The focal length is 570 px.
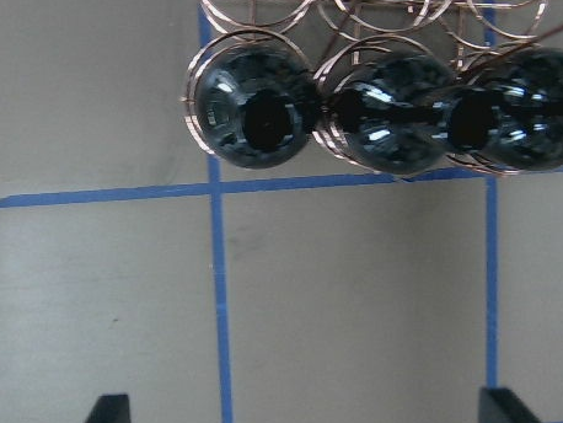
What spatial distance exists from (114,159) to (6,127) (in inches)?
3.63

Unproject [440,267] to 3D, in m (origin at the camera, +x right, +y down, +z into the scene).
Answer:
(0.138, 0.048, 0.501)

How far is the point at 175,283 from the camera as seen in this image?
48.8 cm

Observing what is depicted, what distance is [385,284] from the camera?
1.639ft

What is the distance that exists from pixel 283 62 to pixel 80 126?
0.748 feet

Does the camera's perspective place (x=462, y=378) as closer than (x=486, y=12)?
No

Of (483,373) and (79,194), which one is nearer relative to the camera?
(79,194)

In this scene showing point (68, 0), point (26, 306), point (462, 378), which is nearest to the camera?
point (68, 0)

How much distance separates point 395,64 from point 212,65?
10.3 cm

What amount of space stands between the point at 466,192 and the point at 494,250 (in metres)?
0.06

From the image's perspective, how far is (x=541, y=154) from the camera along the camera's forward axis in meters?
0.32

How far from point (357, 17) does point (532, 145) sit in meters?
0.20

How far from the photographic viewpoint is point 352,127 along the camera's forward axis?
0.33 meters

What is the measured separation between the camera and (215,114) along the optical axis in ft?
1.01

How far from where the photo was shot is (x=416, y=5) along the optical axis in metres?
0.47

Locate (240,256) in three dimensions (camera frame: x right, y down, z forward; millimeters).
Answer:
(-35, 38, 488)

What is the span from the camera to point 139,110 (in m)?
0.47

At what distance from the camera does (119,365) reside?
49.6 centimetres

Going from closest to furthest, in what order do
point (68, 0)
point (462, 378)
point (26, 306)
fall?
1. point (68, 0)
2. point (26, 306)
3. point (462, 378)

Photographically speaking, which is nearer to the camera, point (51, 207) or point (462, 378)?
point (51, 207)

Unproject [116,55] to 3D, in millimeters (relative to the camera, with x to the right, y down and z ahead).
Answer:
(-136, -128, 457)

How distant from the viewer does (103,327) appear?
19.31 inches

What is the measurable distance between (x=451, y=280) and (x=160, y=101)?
11.55 inches
